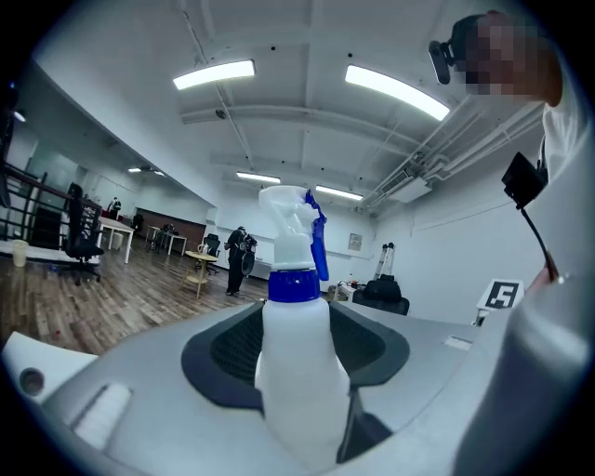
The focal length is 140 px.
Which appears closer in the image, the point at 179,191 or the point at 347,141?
the point at 347,141

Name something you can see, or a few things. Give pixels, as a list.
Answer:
- spray bottle (296, 390)

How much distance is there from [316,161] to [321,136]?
0.757 meters

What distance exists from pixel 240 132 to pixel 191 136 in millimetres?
1384

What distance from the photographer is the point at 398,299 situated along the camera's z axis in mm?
992

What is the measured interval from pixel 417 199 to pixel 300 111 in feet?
10.160

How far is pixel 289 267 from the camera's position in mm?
79

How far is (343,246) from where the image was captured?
436.8cm

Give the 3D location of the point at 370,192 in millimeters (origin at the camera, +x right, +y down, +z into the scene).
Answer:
(1836, -1052, 3187)

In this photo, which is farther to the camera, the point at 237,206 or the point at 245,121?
the point at 237,206

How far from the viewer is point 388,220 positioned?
3755mm

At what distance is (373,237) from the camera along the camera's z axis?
172.76 inches

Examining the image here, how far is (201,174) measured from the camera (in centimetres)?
341.2

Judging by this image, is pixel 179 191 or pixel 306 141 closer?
pixel 306 141

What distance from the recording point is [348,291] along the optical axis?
1.939m

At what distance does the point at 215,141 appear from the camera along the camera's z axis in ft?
9.370

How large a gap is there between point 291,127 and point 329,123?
0.773m

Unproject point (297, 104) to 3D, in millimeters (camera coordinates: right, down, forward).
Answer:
(21, -2194, 1851)
